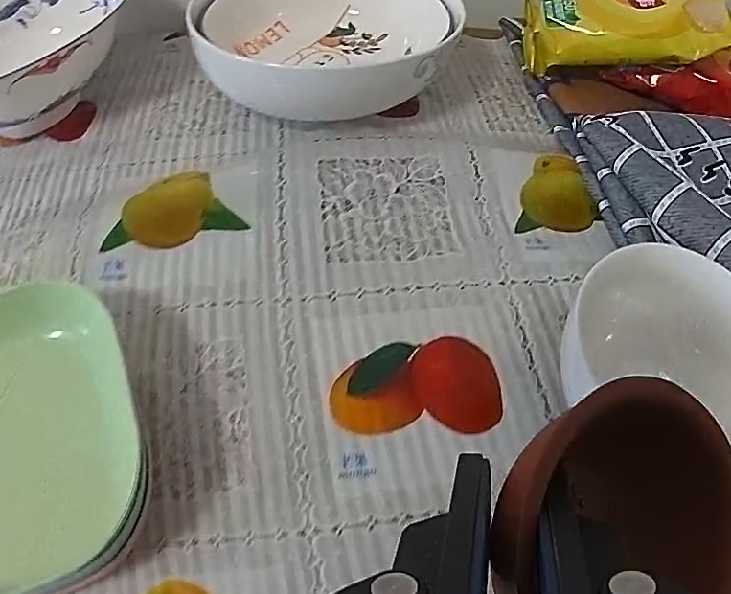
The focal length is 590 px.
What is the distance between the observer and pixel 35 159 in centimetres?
36.3

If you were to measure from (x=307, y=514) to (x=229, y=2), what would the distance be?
35.9cm

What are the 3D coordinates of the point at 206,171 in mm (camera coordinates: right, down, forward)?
(-102, -78, 356)

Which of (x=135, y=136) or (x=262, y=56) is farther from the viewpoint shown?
(x=262, y=56)

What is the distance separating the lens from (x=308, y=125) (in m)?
0.393

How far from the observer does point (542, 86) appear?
1.437ft

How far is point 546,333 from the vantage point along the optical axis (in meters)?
0.304

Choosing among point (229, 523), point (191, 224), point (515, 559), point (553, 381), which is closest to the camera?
point (515, 559)

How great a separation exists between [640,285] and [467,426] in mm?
112

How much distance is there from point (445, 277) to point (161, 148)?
210 mm

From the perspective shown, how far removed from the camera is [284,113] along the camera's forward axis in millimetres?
364

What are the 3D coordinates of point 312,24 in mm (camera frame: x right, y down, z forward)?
(-52, -219, 445)

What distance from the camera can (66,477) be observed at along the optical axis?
23.1cm

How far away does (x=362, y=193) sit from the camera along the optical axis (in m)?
0.352

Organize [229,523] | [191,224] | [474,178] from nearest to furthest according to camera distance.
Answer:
1. [229,523]
2. [191,224]
3. [474,178]

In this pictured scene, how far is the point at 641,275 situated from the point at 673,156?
133 mm

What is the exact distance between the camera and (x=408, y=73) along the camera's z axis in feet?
1.126

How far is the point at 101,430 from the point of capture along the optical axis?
243mm

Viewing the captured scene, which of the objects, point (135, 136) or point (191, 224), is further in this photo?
point (135, 136)

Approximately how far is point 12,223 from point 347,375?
24.0 cm

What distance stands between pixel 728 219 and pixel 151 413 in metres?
0.317

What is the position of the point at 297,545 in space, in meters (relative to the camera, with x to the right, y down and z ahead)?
(-0.033, 0.103, 0.234)

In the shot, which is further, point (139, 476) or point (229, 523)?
point (229, 523)
